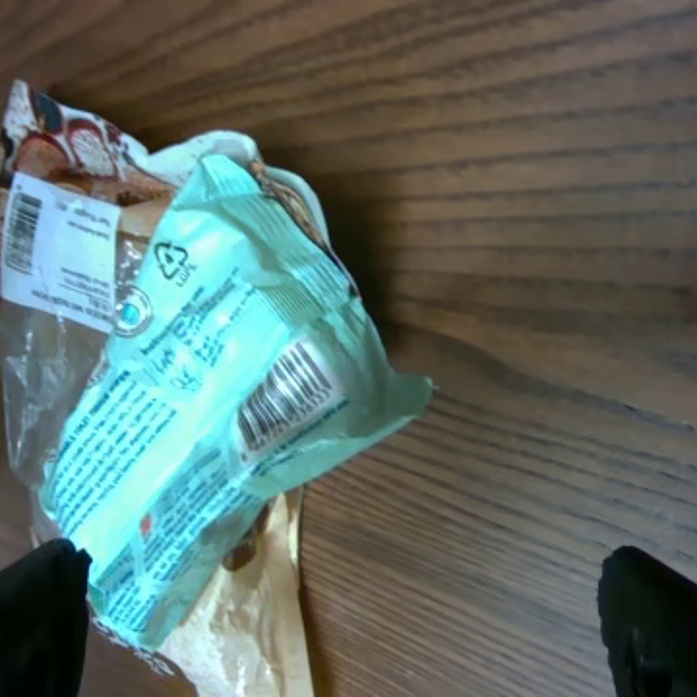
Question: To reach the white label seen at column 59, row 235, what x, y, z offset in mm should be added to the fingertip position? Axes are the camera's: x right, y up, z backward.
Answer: (-88, 67, -87)

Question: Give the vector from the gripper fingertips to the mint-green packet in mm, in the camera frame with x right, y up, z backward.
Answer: (-26, 25, -52)

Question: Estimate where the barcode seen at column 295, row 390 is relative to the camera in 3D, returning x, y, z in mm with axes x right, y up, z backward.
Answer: (-14, -10, -138)

